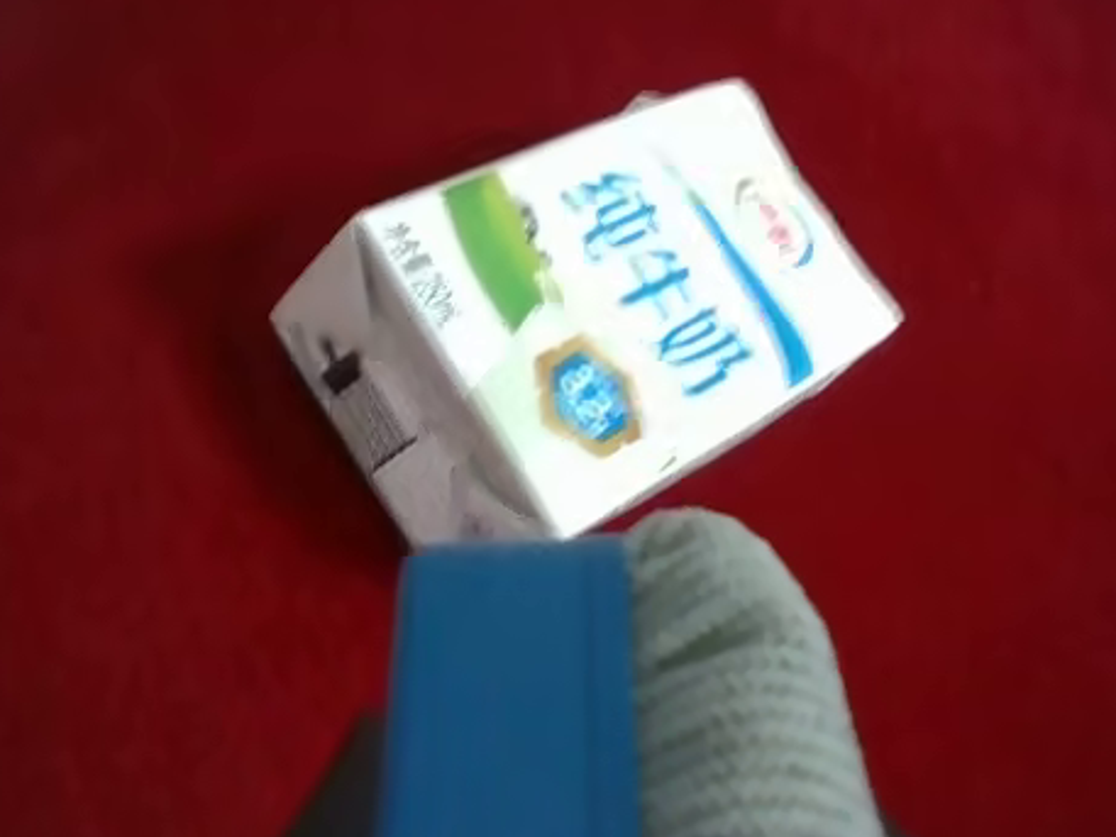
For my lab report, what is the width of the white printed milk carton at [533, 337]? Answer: 6.3 cm
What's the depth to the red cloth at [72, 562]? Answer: 23.9 cm
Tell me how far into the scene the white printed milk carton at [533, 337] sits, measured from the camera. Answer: 25.0 cm
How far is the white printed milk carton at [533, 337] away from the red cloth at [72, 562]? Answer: 8.3 cm
